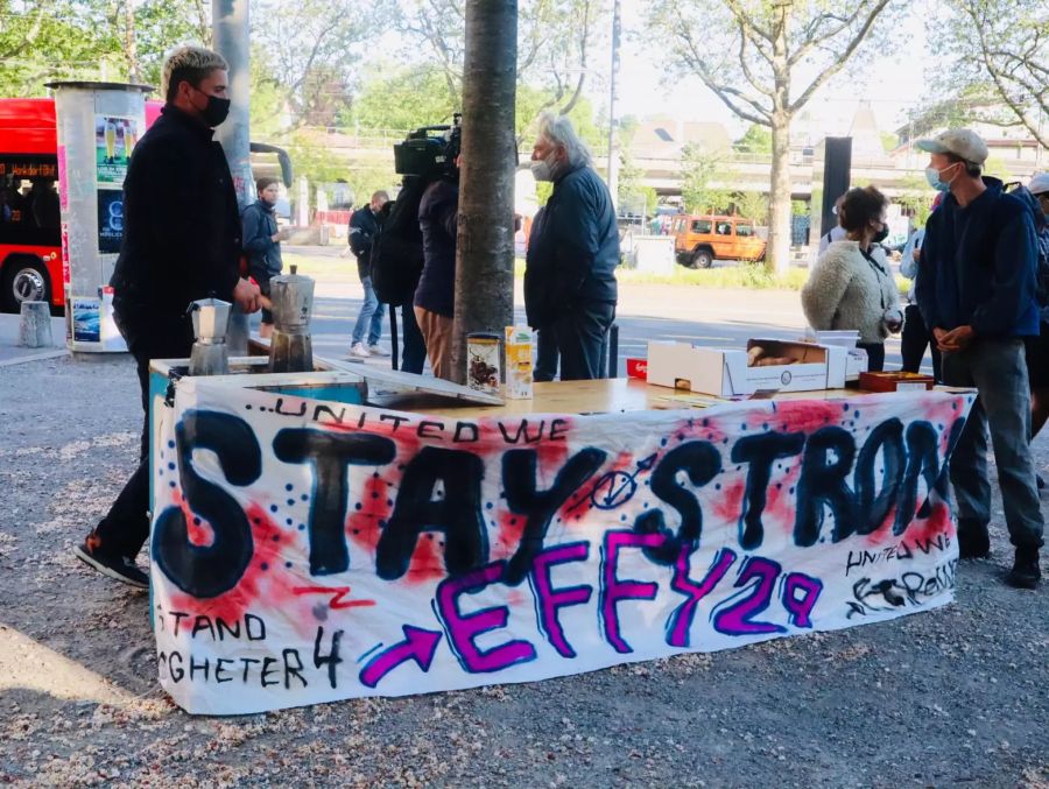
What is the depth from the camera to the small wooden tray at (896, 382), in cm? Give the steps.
Edge pixels: (858, 382), (934, 382)
True span across the line of sight ≈ 31.3 cm
Span in pixels = 934 - 858 = 76 px
Focal length ≈ 1140 px
Depth = focal length * true span / span in pixels = 1140 * 31.3 / 76 = 469.5 cm
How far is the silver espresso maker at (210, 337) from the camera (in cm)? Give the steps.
Edge pixels: (211, 298), (208, 375)
True span across the line of sight ≈ 24.2 cm
Span in pixels = sqrt((211 - 208)^2 + (375 - 298)^2) = 77 px
Depth = focal length * true span / span in pixels = 1140 * 24.2 / 77 = 358.3 cm
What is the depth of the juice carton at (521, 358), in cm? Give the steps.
Edge pixels: (519, 326), (519, 399)
True span across the line of sight ≈ 27.0 cm
Span in pixels = 399 - 326 = 73 px
Depth = focal length * true span / span in pixels = 1140 * 27.0 / 73 = 421.6 cm
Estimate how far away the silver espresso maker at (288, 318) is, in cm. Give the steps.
Edge pixels: (292, 265), (291, 372)
True span across the line of sight ≈ 35.4 cm
Span in pixels = sqrt((292 - 291)^2 + (372 - 265)^2) = 107 px
Depth = focal length * true span / span in pixels = 1140 * 35.4 / 107 = 377.2 cm
